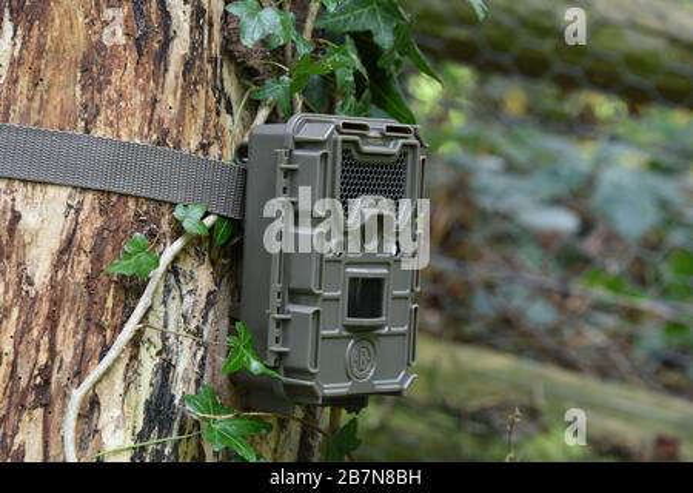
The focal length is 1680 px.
(1) What would a ruler say the trail camera seen at (345, 271) is, lengthwise? A rough figure will do. Reply in plain English.
Solution: It's about 14 cm long.
(2) How broad is the trail camera seen at (345, 271)? A rough figure will do. Reply in plain English.
Solution: Around 8 cm, I'd say.
(3) How big is the thin twig seen at (119, 342) along its longest side? A rough figure will do. Reply in plain English.
Solution: Approximately 13 cm.
